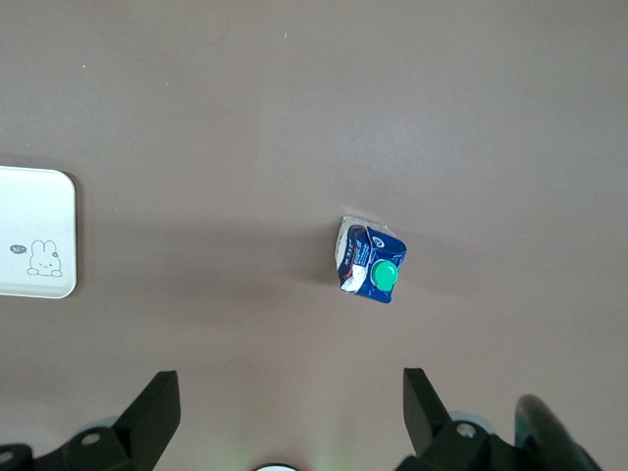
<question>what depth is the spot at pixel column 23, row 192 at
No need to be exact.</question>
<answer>In this image, the depth of the spot at pixel column 23, row 192 is roughly 630 mm.</answer>
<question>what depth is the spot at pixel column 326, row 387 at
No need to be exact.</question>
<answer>In this image, the depth of the spot at pixel column 326, row 387 is roughly 678 mm.</answer>
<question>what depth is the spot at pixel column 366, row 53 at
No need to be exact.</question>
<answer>In this image, the depth of the spot at pixel column 366, row 53 is roughly 595 mm.</answer>
